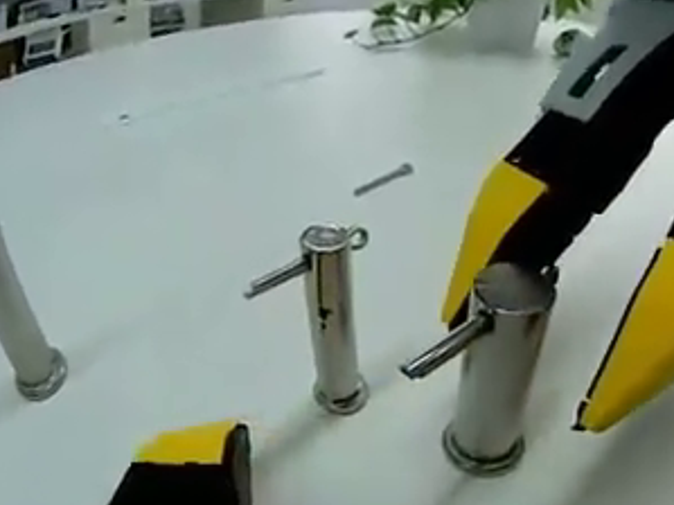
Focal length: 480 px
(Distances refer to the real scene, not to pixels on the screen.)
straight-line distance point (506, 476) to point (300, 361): 83mm
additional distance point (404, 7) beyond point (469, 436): 602mm
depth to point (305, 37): 821mm
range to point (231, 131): 388mm
